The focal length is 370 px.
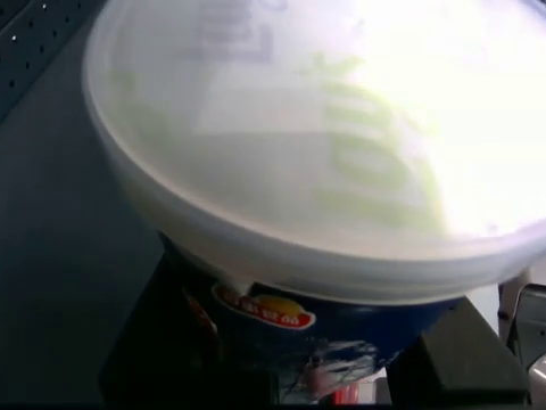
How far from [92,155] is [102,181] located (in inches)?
1.16

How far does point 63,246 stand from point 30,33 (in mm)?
213

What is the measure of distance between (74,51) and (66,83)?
0.05 meters

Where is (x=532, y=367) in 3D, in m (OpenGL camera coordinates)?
(0.254, -0.159, -0.369)

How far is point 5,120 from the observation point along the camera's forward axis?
0.31 meters

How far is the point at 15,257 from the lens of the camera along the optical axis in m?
0.24

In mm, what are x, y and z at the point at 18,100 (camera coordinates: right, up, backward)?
(-225, 92, -322)

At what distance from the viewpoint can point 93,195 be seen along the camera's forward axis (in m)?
0.27

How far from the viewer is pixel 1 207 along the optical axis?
10.18 inches

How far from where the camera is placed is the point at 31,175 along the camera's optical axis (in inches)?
10.88

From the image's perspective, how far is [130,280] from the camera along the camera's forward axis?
0.776 ft

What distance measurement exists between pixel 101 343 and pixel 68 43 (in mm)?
312

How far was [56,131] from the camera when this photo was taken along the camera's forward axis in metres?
0.30

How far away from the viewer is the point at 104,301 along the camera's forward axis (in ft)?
0.75

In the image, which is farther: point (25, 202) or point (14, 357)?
point (25, 202)

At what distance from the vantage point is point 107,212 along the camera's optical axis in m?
0.26

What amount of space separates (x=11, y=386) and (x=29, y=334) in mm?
28

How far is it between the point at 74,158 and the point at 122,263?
0.343 feet

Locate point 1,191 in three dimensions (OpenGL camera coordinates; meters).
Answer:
(-0.200, 0.010, -0.266)
